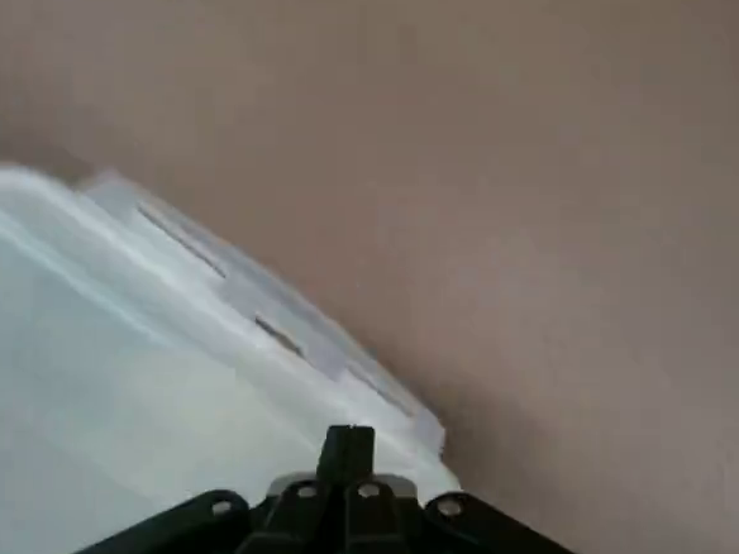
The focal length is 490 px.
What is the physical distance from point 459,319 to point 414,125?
12.2cm

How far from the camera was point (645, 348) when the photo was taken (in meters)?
0.337

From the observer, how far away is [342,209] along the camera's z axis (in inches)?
11.50

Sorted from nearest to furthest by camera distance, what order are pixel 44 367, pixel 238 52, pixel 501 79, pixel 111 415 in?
1. pixel 44 367
2. pixel 111 415
3. pixel 238 52
4. pixel 501 79

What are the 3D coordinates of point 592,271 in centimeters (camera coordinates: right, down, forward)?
(14.9, -0.4, 32.4)

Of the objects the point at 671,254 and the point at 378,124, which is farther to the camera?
the point at 671,254

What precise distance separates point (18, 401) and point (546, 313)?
0.975 feet

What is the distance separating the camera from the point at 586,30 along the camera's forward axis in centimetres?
30.5

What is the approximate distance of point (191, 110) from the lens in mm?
273

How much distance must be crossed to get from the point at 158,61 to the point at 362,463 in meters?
0.244

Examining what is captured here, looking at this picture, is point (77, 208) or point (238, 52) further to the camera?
point (238, 52)

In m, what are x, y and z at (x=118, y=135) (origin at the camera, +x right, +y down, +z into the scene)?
(-0.135, -0.076, 0.268)

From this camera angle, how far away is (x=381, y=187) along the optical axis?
0.967 ft

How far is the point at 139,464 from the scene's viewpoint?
0.257m

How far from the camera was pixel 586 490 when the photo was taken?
0.341m

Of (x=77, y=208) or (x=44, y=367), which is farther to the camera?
(x=44, y=367)

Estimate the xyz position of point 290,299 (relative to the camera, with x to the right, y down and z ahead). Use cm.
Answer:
(-3.2, 0.9, 20.3)

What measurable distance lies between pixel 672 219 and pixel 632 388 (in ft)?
0.396

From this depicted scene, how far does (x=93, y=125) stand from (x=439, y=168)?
0.194 m

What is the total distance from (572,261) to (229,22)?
0.251 metres

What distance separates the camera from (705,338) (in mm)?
344

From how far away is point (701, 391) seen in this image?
0.349 meters

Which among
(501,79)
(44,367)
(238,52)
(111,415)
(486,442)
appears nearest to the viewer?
(44,367)
